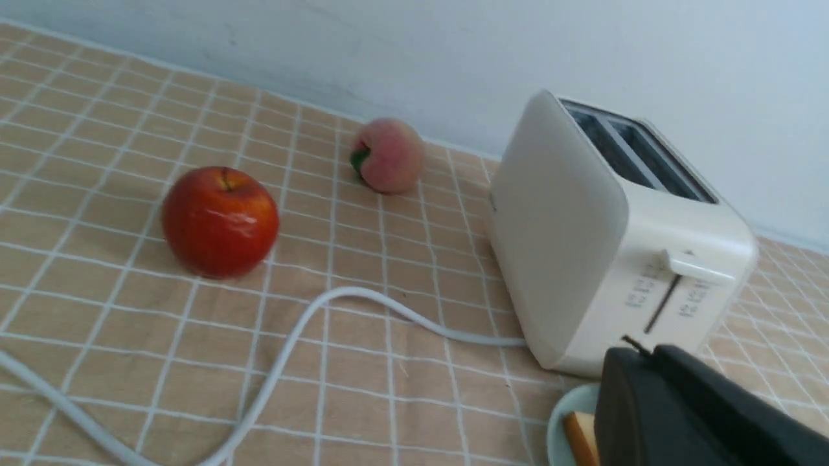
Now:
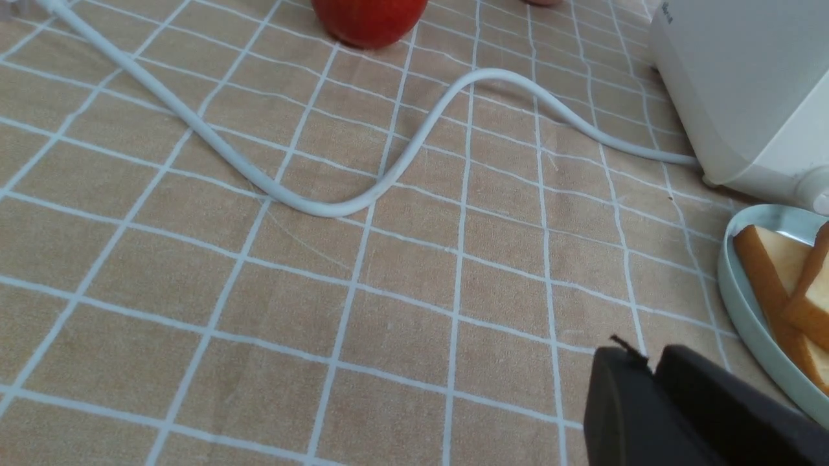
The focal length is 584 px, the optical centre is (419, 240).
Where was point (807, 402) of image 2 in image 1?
out of view
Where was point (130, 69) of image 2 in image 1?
out of view
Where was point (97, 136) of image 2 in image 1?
out of view
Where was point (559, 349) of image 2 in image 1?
out of view
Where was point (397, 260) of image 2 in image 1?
out of view
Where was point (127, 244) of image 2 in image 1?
out of view
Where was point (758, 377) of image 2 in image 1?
out of view
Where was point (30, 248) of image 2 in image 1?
out of view
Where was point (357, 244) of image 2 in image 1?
out of view
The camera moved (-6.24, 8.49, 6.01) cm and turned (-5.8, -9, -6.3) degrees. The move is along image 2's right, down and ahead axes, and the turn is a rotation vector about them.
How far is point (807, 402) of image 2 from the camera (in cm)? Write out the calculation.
Match in image 1: out of view, so can't triangulate
Depth: about 27.6 cm
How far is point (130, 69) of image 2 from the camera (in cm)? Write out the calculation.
Match in image 1: out of view, so can't triangulate
Depth: about 27.9 cm
